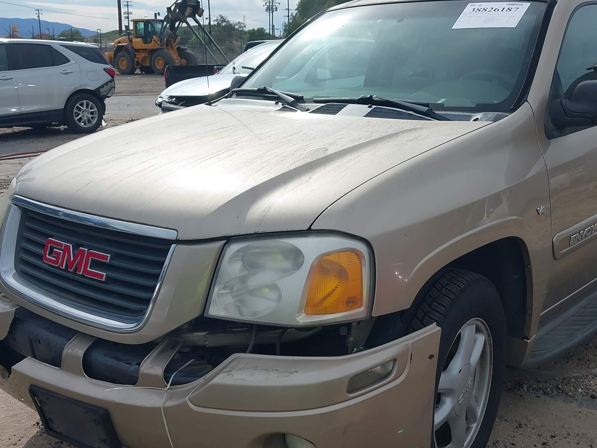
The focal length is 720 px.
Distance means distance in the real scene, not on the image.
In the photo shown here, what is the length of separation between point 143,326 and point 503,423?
1.70 meters

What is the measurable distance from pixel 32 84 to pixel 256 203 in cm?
1189

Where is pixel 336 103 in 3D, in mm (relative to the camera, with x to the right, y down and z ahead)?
(168, -529, 3147)

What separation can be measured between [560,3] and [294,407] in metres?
2.26

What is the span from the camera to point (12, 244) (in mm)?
2664

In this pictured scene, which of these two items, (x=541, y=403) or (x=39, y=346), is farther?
(x=541, y=403)

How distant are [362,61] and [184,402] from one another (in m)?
1.96

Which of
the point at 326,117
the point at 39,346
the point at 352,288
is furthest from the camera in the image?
the point at 326,117

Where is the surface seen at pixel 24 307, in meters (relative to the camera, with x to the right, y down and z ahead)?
(-0.95, 0.29, 2.55)

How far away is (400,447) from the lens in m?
2.11

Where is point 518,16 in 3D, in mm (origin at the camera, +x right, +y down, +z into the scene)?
(982, -926, 3128)

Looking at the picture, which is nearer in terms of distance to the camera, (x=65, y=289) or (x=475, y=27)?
(x=65, y=289)

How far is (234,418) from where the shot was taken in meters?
1.99

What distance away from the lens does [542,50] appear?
2.94 meters

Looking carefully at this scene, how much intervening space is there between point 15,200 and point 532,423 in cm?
227

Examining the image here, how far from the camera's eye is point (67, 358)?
2265 millimetres

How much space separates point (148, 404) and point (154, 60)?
30984 millimetres

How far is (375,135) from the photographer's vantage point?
260 centimetres

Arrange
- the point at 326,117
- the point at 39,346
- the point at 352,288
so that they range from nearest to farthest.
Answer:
the point at 352,288 → the point at 39,346 → the point at 326,117

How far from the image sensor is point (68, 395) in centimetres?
222

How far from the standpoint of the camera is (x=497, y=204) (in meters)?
2.46

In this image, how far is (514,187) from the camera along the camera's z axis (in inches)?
101

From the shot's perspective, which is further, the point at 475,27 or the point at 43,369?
the point at 475,27
